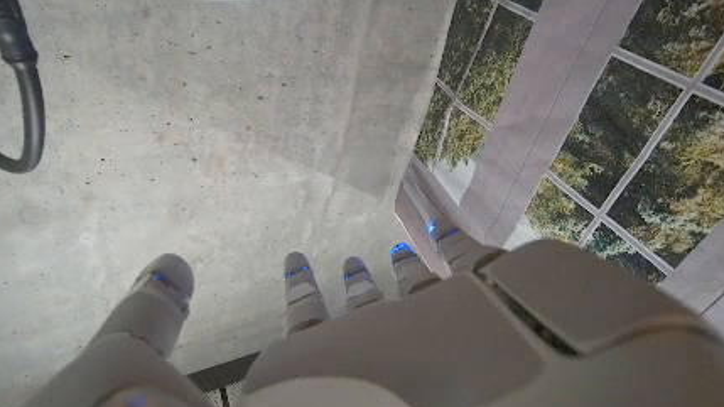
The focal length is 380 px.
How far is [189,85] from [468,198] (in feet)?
2.045

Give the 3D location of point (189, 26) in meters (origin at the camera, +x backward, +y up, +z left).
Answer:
(-0.668, 0.286, 0.305)

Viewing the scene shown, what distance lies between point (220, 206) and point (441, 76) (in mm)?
616

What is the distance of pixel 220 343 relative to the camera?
129.8 centimetres

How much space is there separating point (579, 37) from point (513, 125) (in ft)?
0.559

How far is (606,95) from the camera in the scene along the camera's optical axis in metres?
0.583

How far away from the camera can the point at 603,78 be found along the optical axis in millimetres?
585

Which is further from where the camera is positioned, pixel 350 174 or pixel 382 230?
pixel 382 230

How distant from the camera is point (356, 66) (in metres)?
0.858

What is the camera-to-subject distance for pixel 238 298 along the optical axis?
46.83 inches

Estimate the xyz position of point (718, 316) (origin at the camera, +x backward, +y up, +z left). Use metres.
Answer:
(-0.484, -0.132, -0.448)

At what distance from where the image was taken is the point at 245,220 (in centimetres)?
100.2

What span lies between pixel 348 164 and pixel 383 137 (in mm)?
116

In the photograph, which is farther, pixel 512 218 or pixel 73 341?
pixel 73 341

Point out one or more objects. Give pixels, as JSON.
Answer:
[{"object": "cable", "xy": [32, 110]}]

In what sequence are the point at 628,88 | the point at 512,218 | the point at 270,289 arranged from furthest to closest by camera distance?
the point at 270,289
the point at 512,218
the point at 628,88

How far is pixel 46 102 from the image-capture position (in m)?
0.641

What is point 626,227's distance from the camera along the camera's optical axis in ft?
1.871
